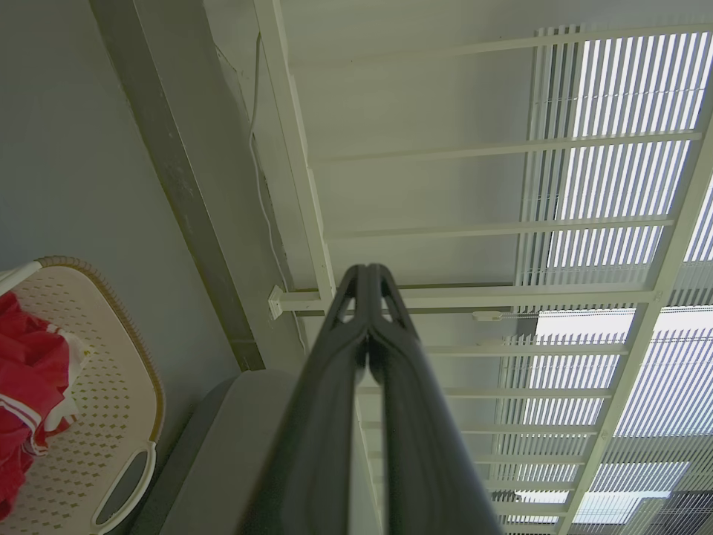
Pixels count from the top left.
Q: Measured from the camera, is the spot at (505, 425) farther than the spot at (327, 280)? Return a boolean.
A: true
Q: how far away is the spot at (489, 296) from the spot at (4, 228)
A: approx. 905 millimeters
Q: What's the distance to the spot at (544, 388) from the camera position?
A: approx. 1092 millimeters
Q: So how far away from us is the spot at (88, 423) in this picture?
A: approx. 458 millimeters
